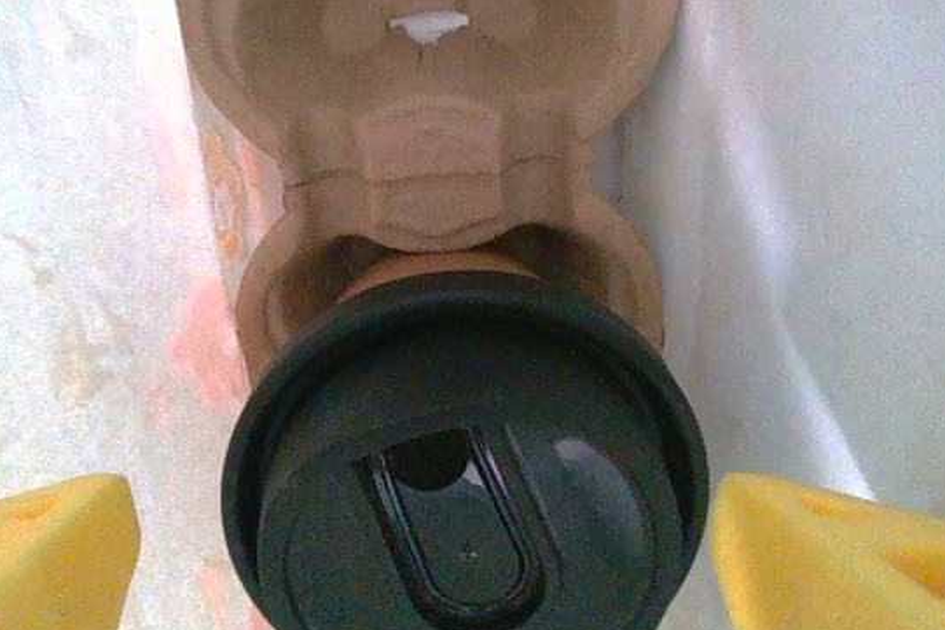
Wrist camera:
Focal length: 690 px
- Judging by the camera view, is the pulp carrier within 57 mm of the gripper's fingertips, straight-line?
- No
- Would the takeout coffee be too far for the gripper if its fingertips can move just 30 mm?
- No
